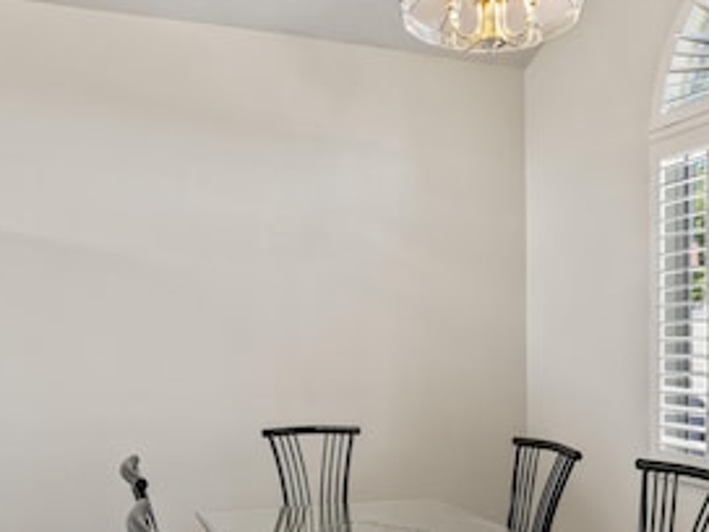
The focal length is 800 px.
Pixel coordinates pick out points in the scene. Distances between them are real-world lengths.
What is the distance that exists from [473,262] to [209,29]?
190 cm

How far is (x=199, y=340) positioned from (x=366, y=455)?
1106 mm

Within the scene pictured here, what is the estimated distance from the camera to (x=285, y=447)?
13.2 ft

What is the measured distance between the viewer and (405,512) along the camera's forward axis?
321 cm

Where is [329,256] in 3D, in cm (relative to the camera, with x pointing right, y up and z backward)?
(-13, 4, -436)

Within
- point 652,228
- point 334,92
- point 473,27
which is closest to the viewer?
point 473,27

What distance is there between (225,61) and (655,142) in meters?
2.17

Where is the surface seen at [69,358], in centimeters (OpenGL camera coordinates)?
(-139, -46, -388)

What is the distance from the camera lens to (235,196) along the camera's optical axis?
422cm

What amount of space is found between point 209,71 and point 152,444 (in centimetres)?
193

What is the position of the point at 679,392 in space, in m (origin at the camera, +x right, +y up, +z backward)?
(1.41, -0.55, -3.45)

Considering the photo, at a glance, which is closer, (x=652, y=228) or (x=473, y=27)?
(x=473, y=27)

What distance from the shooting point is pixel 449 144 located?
4.67 m

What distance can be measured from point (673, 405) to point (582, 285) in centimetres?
90

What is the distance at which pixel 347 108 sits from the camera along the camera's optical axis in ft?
14.7

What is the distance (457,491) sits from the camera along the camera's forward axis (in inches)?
176

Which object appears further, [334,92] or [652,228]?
[334,92]

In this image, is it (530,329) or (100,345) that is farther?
(530,329)

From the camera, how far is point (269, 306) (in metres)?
4.23

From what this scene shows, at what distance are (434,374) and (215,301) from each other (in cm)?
130

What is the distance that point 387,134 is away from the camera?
455cm

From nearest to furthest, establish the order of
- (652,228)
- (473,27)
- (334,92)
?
(473,27) → (652,228) → (334,92)

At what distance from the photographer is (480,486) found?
453 cm
